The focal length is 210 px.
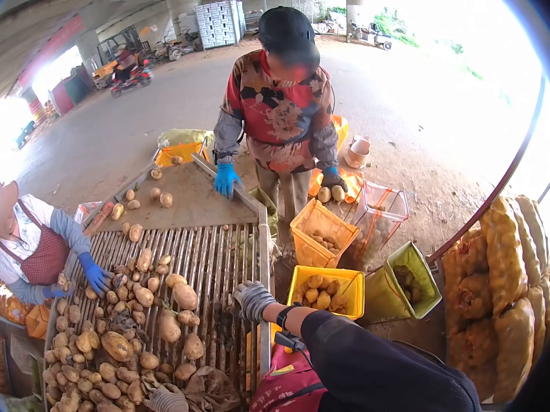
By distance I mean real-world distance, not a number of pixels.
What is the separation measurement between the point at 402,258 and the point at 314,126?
2.490ft

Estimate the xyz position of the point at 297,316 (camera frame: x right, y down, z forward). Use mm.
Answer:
(51, 226, 393)

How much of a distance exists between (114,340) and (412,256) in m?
1.246

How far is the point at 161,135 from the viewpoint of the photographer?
217.7cm

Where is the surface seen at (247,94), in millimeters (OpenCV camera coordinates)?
(-92, -413, 700)

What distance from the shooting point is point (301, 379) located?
33.5 cm

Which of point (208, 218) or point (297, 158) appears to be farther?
point (297, 158)

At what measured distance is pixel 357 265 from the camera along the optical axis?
1.277 metres

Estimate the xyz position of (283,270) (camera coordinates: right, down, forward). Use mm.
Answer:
(63, 461, 1464)

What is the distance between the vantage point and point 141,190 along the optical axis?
0.918m

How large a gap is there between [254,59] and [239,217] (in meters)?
0.609

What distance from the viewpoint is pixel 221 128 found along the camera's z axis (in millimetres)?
788

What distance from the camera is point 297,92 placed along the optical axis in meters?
0.683

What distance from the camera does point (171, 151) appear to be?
4.009 ft

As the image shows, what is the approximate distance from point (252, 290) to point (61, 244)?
884mm

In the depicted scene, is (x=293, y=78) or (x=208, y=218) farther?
(x=208, y=218)

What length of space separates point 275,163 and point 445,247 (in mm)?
1401

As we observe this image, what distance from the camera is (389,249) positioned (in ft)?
4.658

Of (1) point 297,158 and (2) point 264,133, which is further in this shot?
(1) point 297,158

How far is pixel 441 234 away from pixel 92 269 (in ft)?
7.733

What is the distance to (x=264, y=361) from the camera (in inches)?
17.06
